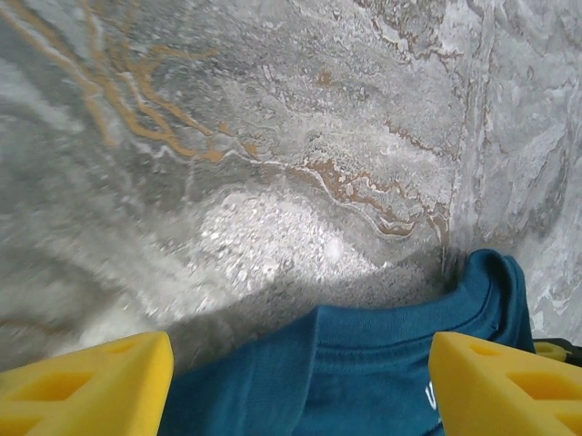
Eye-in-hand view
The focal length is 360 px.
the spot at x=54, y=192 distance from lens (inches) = 3.7
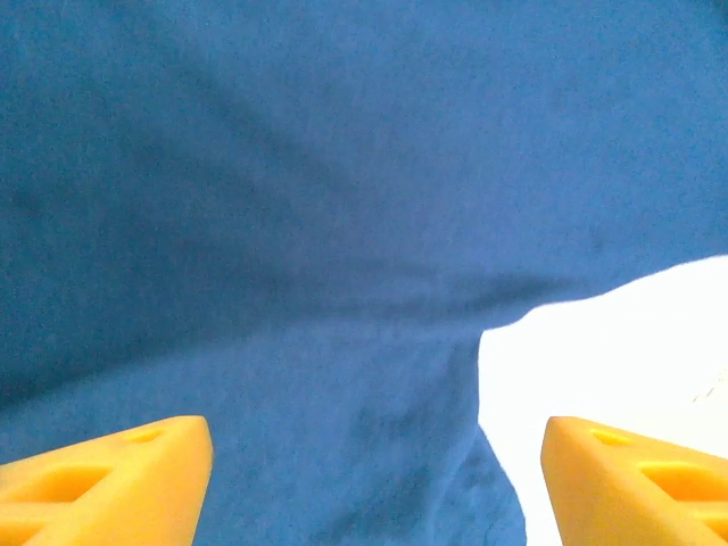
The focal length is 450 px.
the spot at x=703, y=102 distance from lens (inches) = 9.7
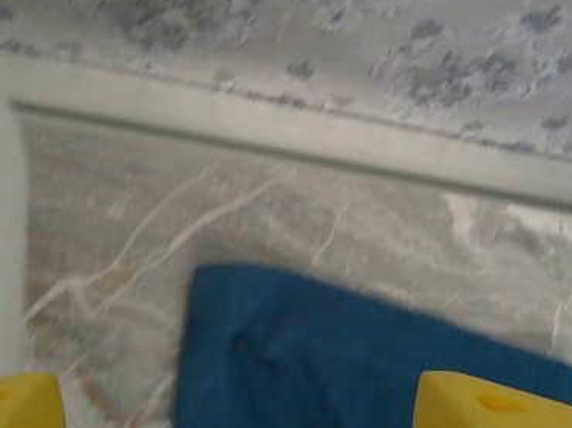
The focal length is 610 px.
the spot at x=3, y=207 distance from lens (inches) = 4.4
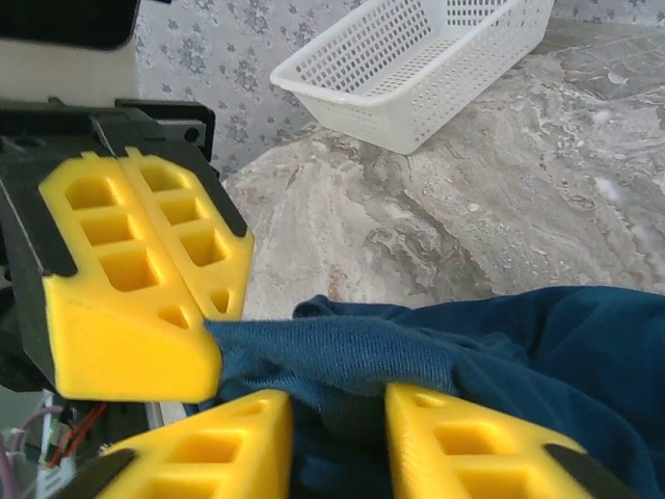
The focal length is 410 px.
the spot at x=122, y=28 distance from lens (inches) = 4.5
